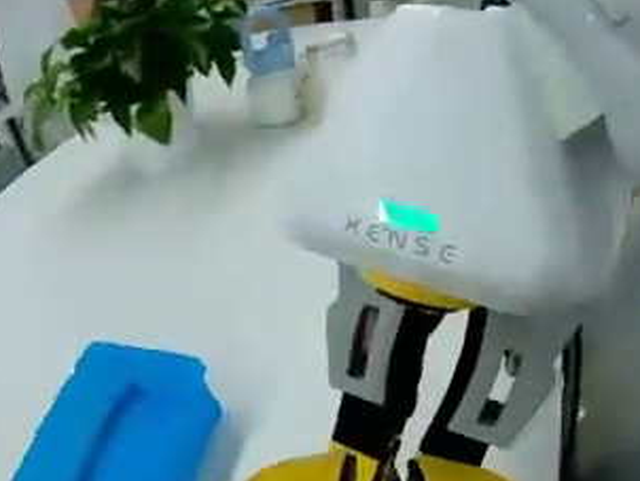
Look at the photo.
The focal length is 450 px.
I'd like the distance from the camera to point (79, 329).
The camera is 43.5 cm from point (79, 329).
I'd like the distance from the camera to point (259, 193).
The camera is 57.6 cm from point (259, 193).
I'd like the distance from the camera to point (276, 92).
The camera is 70.4 cm from point (276, 92).
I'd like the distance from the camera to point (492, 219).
The camera is 7.5 cm from point (492, 219).
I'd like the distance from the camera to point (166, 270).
The camera is 48.4 cm from point (166, 270).
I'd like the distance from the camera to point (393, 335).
The camera is 14.0 cm from point (393, 335).
